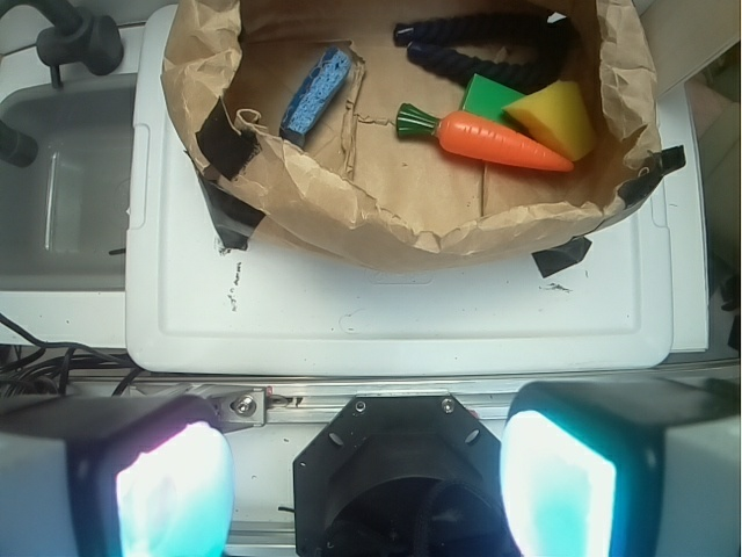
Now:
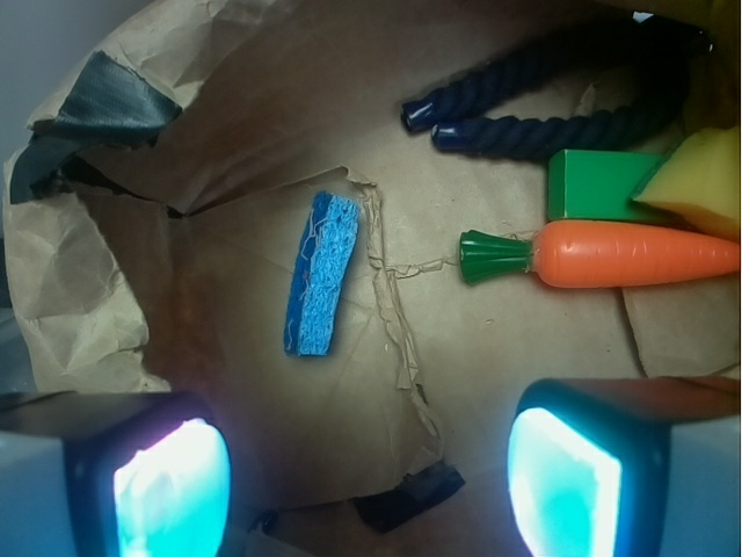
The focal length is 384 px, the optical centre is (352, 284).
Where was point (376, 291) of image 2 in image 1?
[343, 121]
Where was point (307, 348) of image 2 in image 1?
[294, 126]
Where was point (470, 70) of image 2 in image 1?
[441, 19]
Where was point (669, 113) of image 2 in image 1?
[545, 77]
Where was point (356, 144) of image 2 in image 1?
[362, 38]
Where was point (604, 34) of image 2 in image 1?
[525, 24]
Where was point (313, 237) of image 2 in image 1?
[319, 68]
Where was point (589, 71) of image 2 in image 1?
[510, 43]
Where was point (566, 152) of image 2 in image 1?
[475, 75]
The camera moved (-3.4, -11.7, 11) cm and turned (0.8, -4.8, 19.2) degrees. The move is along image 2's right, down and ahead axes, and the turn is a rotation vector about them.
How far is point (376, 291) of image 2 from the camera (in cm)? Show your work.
Match in image 1: (343, 121)
Lens distortion: small
Corrected for the turn = (343, 121) rotated by (-0.8, 4.8, -19.2) degrees = (323, 134)
Disparity in y = 134 - 291 = -157 px
Pixels from centre = 134 - 284 = -150 px
Depth = (focal length × move down - pixels from centre × move ahead) / disparity = (384 × (-11.7) - (-150) × 11) / (-157) = (-4492.8 - (-1650)) / (-157) = -2842.8 / (-157) = 18.1 cm
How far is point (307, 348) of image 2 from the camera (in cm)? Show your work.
Match in image 1: (294, 126)
Lens distortion: small
Corrected for the turn = (294, 126) rotated by (-0.8, 4.8, -19.2) degrees = (279, 156)
Disparity in y = 156 - 348 = -192 px
Pixels from centre = 156 - 284 = -128 px
Depth = (focal length × move down - pixels from centre × move ahead) / disparity = (384 × (-11.7) - (-128) × 11) / (-192) = (-4492.8 - (-1408)) / (-192) = -3084.8 / (-192) = 16.1 cm
